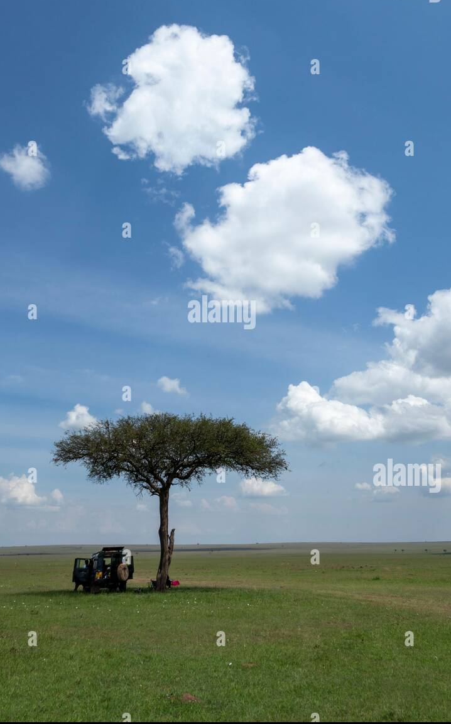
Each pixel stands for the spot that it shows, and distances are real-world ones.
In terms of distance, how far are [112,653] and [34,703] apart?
245 inches

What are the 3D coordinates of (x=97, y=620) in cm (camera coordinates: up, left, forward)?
(-1181, 582, 2842)

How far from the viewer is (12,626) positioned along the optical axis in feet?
86.2

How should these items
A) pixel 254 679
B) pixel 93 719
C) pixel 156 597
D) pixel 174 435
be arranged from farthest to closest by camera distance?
pixel 174 435 → pixel 156 597 → pixel 254 679 → pixel 93 719

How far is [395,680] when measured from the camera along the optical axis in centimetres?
1734

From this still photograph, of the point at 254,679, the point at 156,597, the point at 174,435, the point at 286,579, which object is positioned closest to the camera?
the point at 254,679

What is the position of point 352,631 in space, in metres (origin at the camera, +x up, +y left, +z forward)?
(-10.95, -5.14, 25.35)

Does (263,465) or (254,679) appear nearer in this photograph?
(254,679)

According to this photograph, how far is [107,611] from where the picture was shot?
31678mm

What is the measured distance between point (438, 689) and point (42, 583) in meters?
45.8

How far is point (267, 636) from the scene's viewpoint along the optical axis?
2444 cm

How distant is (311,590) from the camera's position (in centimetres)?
4586

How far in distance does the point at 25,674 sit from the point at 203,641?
7.61 m

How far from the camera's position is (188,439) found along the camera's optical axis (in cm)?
4612

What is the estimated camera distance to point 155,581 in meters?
46.1

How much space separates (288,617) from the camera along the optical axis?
29.9 meters

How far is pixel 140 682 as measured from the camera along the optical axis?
1687 centimetres

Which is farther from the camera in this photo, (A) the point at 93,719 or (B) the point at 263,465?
(B) the point at 263,465

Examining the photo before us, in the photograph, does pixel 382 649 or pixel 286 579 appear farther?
pixel 286 579

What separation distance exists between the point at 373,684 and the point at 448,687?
197 centimetres

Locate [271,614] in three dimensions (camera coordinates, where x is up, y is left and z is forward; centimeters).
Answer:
(-1260, -226, 3112)

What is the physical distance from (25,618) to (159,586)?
53.0ft

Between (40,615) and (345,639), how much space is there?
15.1 metres
